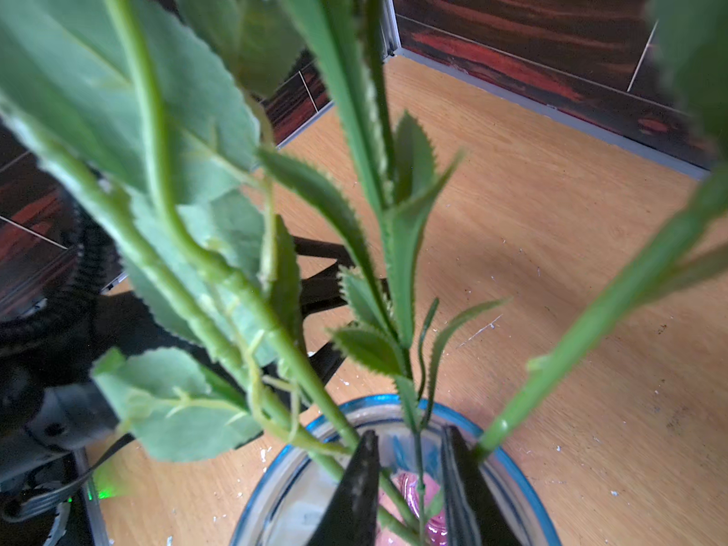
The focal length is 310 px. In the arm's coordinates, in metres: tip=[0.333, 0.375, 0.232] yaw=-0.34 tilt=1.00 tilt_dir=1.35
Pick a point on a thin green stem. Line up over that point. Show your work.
Thin green stem: at (417, 454)
Going straight down, the gripper lands at: (446, 456)
Error right in the picture ≈ 0.000 m
Error up in the picture ≈ -0.002 m
Picture right, in the arm's axes = (cos(yaw), sin(yaw)) = (cos(-0.34), sin(-0.34)) = (0.943, -0.333)
Picture up, in the arm's axes = (-sin(yaw), cos(yaw)) = (0.333, 0.943)
Move = error right × picture right + error up × picture up = 0.000 × (0.943, -0.333) + (-0.002) × (0.333, 0.943) = (-0.001, -0.002) m
Target = tip + move = (0.333, 0.375) + (-0.001, -0.002) = (0.332, 0.373) m
Distance to move = √((-0.001)² + (-0.002)²) = 0.002 m
Lined up before the move (within 0.02 m)? 0.002 < 0.02, so yes
